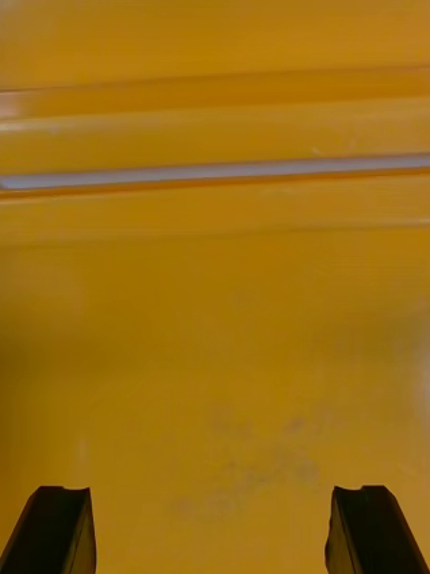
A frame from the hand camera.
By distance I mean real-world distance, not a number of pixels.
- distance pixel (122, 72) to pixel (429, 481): 23 cm
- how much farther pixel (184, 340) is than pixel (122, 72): 5 cm
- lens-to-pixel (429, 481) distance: 27 cm
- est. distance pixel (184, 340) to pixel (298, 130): 12 cm
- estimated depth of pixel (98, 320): 23 cm
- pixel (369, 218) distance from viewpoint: 15 cm
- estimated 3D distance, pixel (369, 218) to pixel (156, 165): 6 cm
